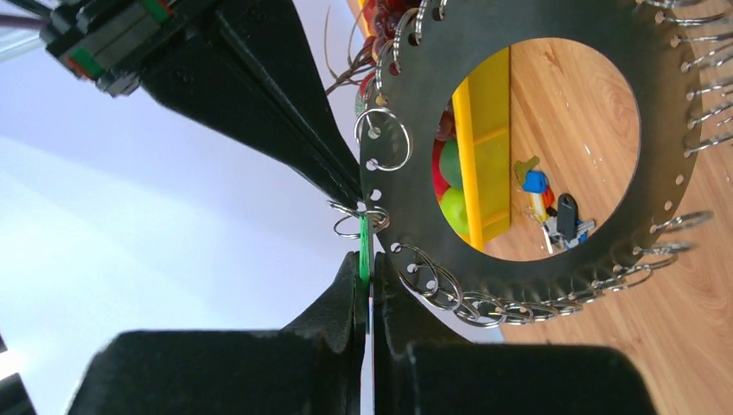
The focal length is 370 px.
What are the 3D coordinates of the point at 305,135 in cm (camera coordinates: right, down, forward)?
(-2.3, -2.6, 12.8)

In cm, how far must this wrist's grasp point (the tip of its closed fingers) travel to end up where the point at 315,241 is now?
65.1

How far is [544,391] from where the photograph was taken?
0.104 ft

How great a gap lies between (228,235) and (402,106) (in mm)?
722

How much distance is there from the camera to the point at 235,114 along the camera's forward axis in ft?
0.379

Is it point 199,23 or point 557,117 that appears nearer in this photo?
point 199,23

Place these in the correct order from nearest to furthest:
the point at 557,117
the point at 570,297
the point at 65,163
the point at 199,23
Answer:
the point at 199,23, the point at 570,297, the point at 557,117, the point at 65,163

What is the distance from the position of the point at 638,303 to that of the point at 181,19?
0.372 meters

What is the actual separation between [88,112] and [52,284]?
14.13 inches

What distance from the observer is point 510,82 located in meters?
0.347

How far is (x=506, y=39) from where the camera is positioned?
0.418 feet

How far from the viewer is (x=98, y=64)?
0.327ft

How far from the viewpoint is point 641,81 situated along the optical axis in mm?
138

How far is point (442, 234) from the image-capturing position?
0.149m

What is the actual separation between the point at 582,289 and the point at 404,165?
0.093m

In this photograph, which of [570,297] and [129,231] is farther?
[129,231]

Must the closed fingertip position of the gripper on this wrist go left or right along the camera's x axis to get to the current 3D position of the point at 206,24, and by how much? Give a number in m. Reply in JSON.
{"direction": "left", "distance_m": 0.047}

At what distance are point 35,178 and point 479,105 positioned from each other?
2.894 feet

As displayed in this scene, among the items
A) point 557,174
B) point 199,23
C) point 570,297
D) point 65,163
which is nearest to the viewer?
point 199,23

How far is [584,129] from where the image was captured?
0.921 feet

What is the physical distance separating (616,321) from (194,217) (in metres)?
0.739

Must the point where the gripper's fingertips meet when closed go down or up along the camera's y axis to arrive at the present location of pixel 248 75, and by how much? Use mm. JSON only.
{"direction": "up", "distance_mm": 59}

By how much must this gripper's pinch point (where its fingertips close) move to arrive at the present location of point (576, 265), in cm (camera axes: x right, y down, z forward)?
(8.8, 0.6, 0.8)

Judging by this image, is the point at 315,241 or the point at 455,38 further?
the point at 315,241

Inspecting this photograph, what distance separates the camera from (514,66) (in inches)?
12.95

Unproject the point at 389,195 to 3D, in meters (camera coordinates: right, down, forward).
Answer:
(0.006, -0.006, 0.140)

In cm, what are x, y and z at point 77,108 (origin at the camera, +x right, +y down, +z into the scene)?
(-60.3, -20.9, 75.2)
